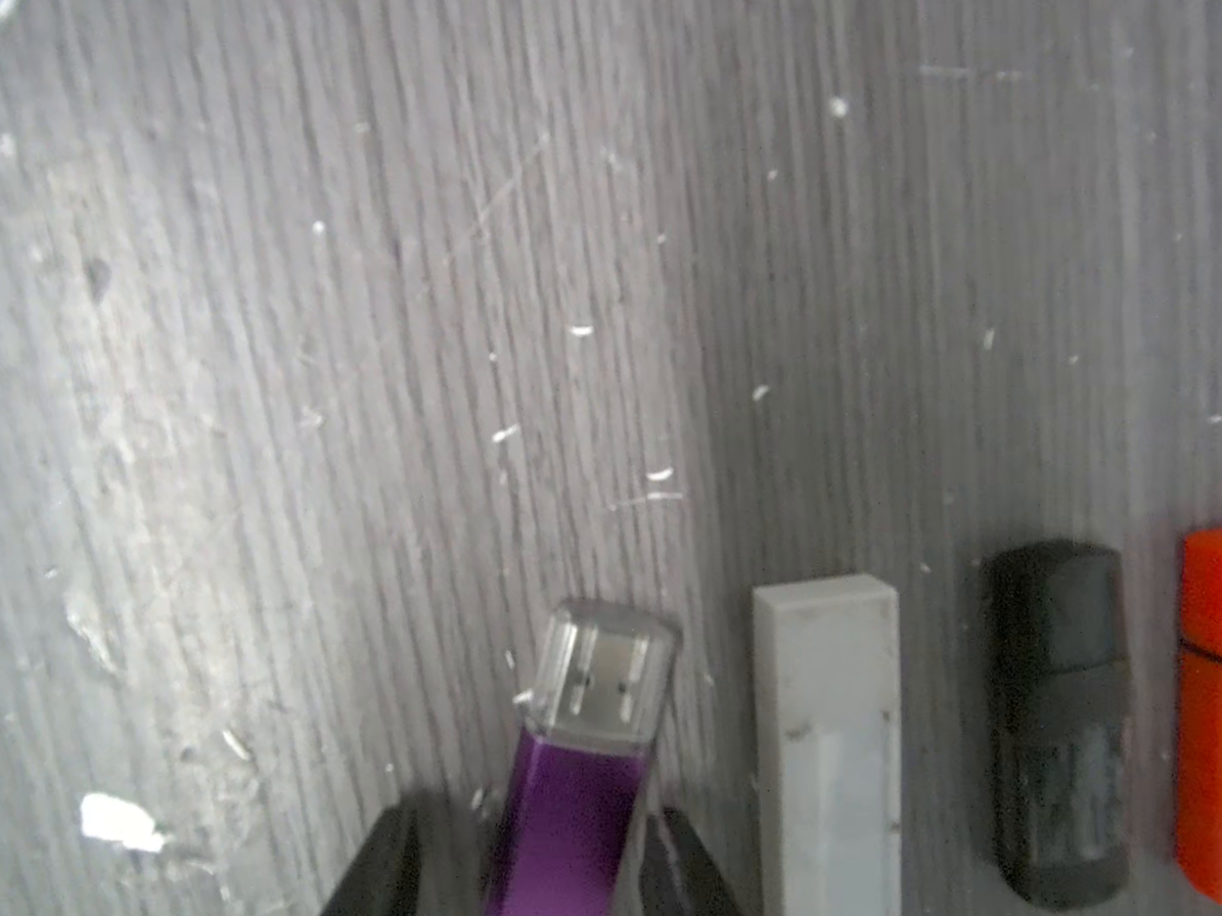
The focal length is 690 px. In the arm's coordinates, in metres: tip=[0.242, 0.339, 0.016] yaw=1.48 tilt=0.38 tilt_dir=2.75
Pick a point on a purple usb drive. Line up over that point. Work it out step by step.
Purple usb drive: pixel (560, 849)
Spot straight below the gripper: (550, 840)
Error right in the image ≈ 0.001 m
Error up in the image ≈ 0.002 m
Image right, in the arm's axes = (cos(yaw), sin(yaw)) = (cos(1.48), sin(1.48)) = (0.091, 0.996)
Image up, in the arm's axes = (-sin(yaw), cos(yaw)) = (-0.996, 0.091)
Move = error right × image right + error up × image up = 0.001 × (0.091, 0.996) + 0.002 × (-0.996, 0.091) = (-0.002, 0.001) m
New position = tip + move = (0.242, 0.339) + (-0.002, 0.001) = (0.240, 0.340) m
Distance to move = √((-0.002)² + 0.001²) = 0.002 m
Lined up already (within 0.02 m)? 0.002 < 0.02, so yes
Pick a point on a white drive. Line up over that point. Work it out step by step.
White drive: pixel (833, 784)
Spot straight below the gripper: (550, 840)
Error right in the image ≈ 0.037 m
Error up in the image ≈ 0.009 m
Image right, in the arm's axes = (cos(yaw), sin(yaw)) = (cos(1.48), sin(1.48)) = (0.091, 0.996)
Image up, in the arm's axes = (-sin(yaw), cos(yaw)) = (-0.996, 0.091)
Move = error right × image right + error up × image up = 0.037 × (0.091, 0.996) + 0.009 × (-0.996, 0.091) = (-0.006, 0.038) m
New position = tip + move = (0.242, 0.339) + (-0.006, 0.038) = (0.236, 0.377) m
Distance to move = √((-0.006)² + 0.038²) = 0.038 m
Lined up already (within 0.02 m)? 0.038 ≥ 0.02, so no
